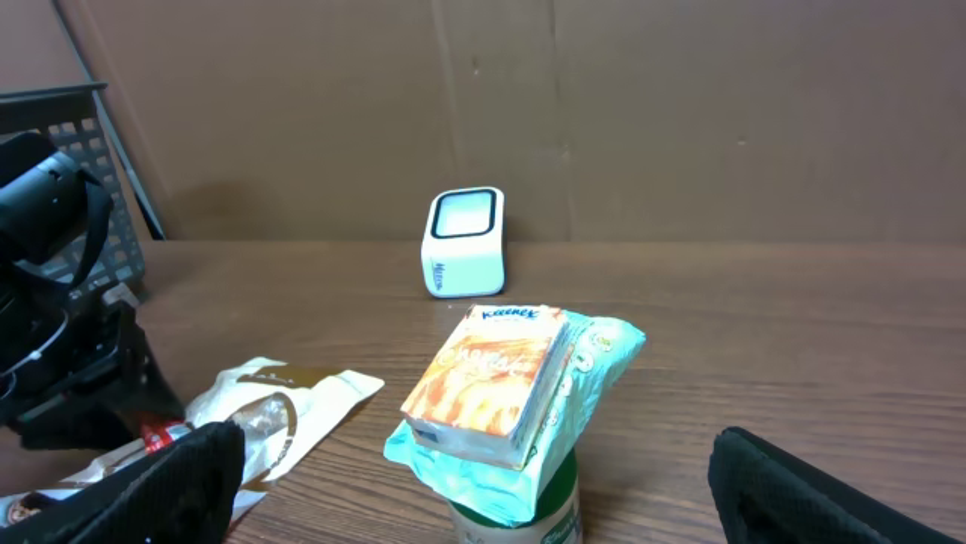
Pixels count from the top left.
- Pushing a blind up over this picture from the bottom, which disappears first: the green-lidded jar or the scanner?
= the green-lidded jar
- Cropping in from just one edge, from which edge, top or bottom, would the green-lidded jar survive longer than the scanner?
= top
